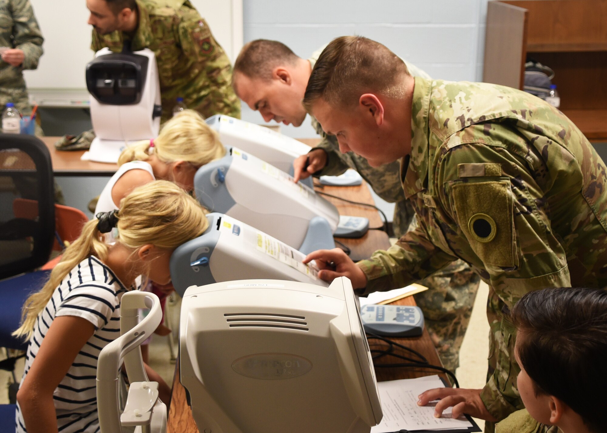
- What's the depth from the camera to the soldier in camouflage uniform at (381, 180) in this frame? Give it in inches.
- About 103.2 inches.
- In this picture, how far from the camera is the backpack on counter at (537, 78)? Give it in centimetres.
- Approximately 398.8 centimetres.
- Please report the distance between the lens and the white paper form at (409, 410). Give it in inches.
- 70.9 inches or so.
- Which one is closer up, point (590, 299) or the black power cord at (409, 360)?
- It looks like point (590, 299) is nearer.
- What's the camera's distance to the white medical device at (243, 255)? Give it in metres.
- It's roughly 1.918 metres from the lens.
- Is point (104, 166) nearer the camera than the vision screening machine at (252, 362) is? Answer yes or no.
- no
